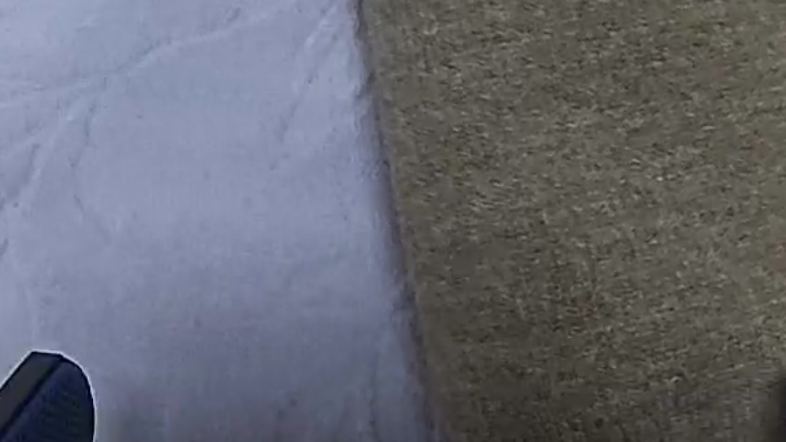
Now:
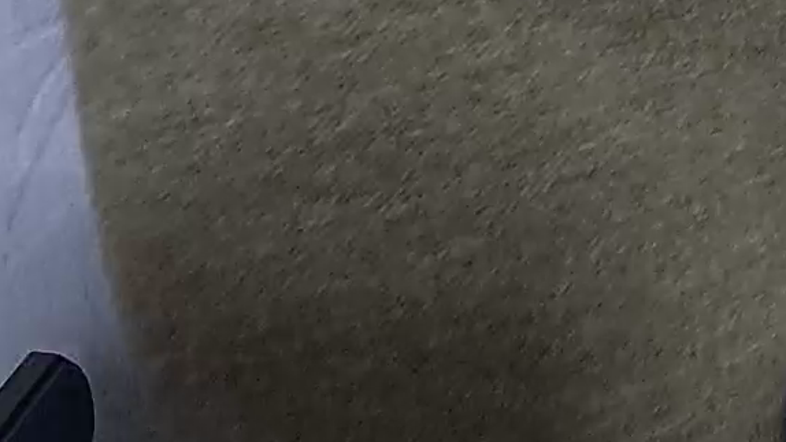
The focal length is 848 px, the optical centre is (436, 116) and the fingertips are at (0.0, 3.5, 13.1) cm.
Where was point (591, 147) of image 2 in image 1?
[779, 89]
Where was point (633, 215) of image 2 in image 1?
out of view
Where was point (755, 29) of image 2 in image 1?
out of view
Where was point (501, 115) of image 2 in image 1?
[718, 69]
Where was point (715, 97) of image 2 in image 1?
out of view
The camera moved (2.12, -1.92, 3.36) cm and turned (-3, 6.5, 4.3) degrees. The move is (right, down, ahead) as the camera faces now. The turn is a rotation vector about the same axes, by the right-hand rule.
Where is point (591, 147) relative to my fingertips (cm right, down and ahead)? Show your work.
Match in image 1: (779, 89)
Lens distortion: significant, but it mostly cancels in the depth
With the camera's turn undone = (779, 89) rotated by (3, -6.5, -4.3) degrees = (668, 25)
Shift in y = 25 − 147 = -122 px
Pixels from centre = 25 − 116 = -91 px
Depth = (focal length × move down − pixels from centre × move ahead) ÷ shift = (848 × (-1.92) − (-91) × 3.36) ÷ (-122) = (-1628.16 − (-305.76)) ÷ (-122) = -1322.4 ÷ (-122) = 10.8 cm
Right of the camera = (x − centre x) × depth ÷ focal length = (591 − 436) × 10.8 ÷ 848 = 2.0 cm
Down from the camera = (y − centre y) × depth ÷ focal length = (147 − 116) × 10.8 ÷ 848 = 0.4 cm
From the fingertips = (right, down, depth) − fingertips = (2.0, 0.4, 10.8) − (0.0, 3.5, 13.1) = (2.0, -3.1, -2.3) cm
Between the fingers? no
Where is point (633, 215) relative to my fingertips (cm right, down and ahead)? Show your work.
Match in image 1: out of view, so can't triangulate
Depth by eye ≈ 11.4 cm
Right of the camera = (x − centre x) × depth ÷ focal length = (633 − 436) × 11.4 ÷ 848 = 2.6 cm
Down from the camera = (y − centre y) × depth ÷ focal length = (215 − 116) × 11.4 ÷ 848 = 1.3 cm
From the fingertips = (right, down, depth) − fingertips = (2.6, 1.3, 11.4) − (0.0, 3.5, 13.1) = (2.6, -2.2, -1.7) cm
Between the fingers? no
